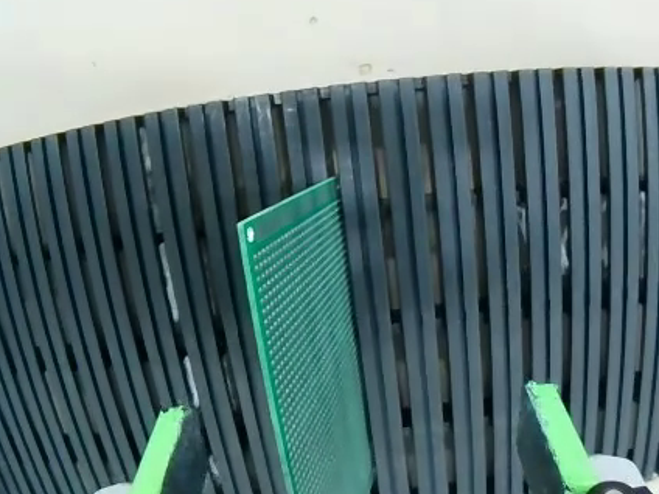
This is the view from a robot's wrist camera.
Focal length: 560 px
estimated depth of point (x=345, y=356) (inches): 7.4
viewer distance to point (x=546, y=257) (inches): 7.5
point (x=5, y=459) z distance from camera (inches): 8.5
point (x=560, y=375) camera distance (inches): 7.8
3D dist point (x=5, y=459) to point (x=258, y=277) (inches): 7.3
